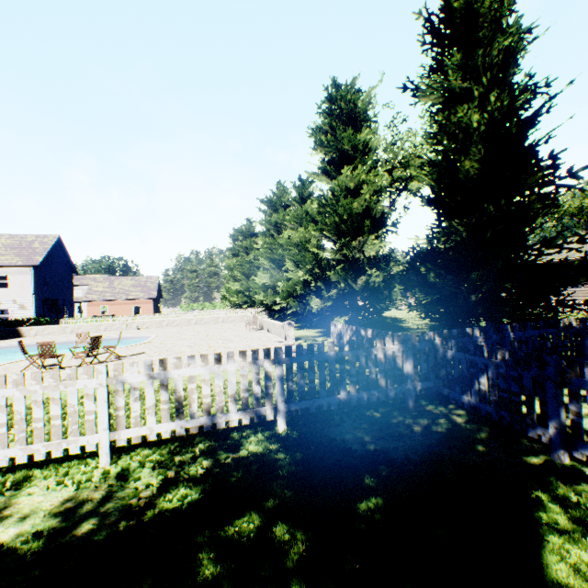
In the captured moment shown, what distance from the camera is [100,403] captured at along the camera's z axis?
4.25 meters

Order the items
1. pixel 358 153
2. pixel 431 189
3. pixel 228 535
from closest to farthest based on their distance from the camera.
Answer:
1. pixel 228 535
2. pixel 431 189
3. pixel 358 153

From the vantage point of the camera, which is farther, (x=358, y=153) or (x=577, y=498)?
(x=358, y=153)

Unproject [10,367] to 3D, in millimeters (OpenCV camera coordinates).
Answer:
(-11313, 2915, 11734)

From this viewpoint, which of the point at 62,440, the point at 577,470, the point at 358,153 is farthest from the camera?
the point at 358,153

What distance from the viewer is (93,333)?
25141 millimetres

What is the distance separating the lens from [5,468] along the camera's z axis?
4.32 metres

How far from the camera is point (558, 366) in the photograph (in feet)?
12.6

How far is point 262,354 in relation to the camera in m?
11.9

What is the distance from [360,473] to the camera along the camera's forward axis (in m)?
3.73

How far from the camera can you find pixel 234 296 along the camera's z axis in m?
35.5

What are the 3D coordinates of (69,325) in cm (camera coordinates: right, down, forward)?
(-1911, 270, 2502)

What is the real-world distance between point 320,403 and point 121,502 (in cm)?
315

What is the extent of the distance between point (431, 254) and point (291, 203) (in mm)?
13106

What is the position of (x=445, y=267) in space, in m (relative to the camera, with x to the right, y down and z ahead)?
(4.51, -0.78, 8.78)

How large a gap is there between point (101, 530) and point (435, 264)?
9399mm

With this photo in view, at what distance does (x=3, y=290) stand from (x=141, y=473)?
38900 mm

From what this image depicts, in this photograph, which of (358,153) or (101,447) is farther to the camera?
(358,153)

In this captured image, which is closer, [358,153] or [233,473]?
[233,473]

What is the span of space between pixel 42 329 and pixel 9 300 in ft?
36.3

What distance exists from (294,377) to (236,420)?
352 cm

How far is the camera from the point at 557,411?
382 centimetres

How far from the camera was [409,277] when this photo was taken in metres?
10.6
